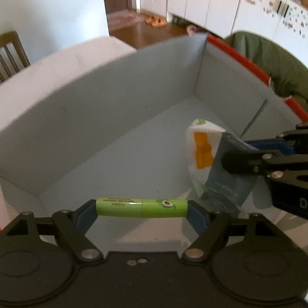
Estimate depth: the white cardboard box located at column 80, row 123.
Depth: 16.1 cm.
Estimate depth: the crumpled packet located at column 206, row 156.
Depth: 15.1 cm.
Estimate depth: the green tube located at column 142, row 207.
Depth: 14.6 cm.
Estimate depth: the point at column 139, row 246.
Depth: 16.4 cm.
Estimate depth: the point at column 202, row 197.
Depth: 17.1 cm.
